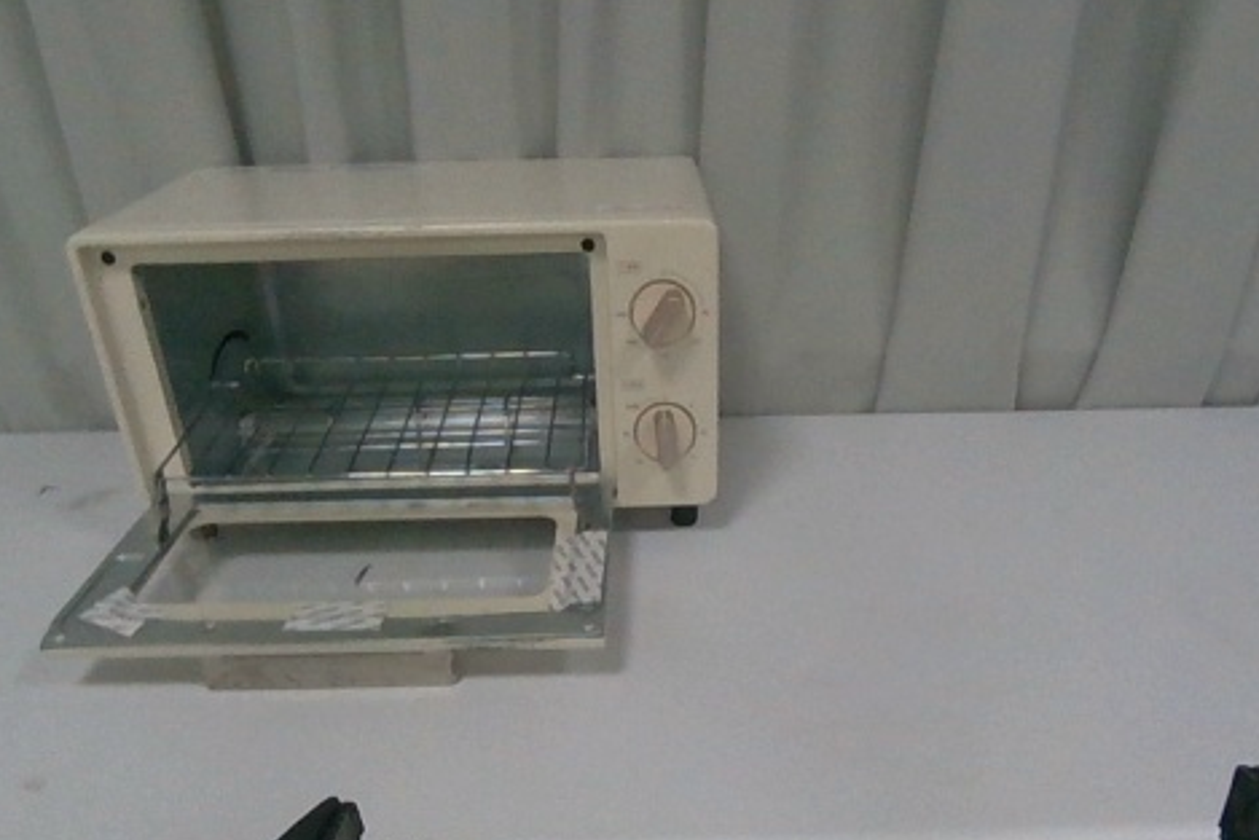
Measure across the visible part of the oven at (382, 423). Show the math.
Real size ≈ 35.4 cm
Opposite edges: (123, 428), (716, 417)
Size in the image = √((716 - 123)² + (428 - 417)²) = 593 px
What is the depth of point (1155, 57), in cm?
70.5
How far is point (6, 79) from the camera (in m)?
0.692
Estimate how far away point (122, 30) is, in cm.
66.7
